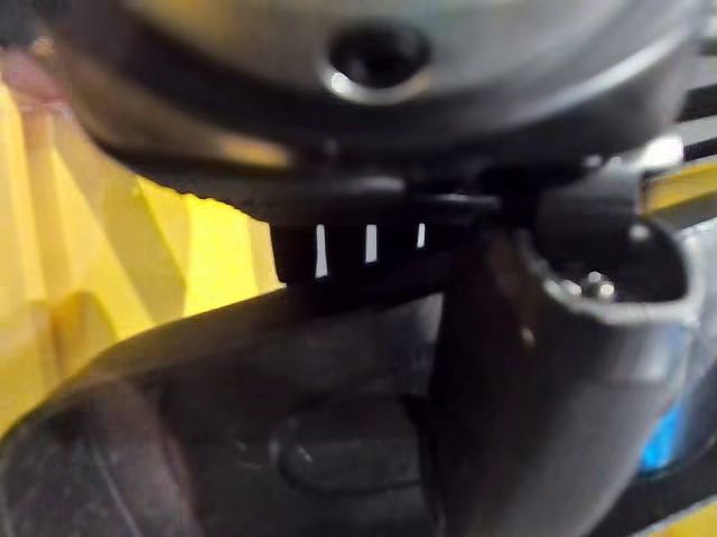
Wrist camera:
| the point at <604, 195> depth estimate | 2.0 in |
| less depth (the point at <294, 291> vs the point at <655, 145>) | the point at <655, 145> |
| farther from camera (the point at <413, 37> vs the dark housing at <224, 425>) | the dark housing at <224, 425> |
